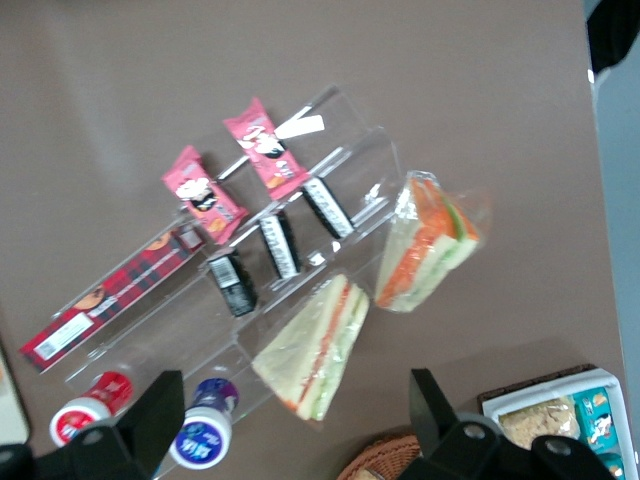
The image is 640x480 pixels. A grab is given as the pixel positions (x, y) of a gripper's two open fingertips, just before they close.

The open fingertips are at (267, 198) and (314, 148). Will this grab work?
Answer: No

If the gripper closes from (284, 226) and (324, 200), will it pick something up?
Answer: No

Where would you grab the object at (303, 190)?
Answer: [[307, 219], [342, 194]]

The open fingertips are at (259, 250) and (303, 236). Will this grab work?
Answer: Yes

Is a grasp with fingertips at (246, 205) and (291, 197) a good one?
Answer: No

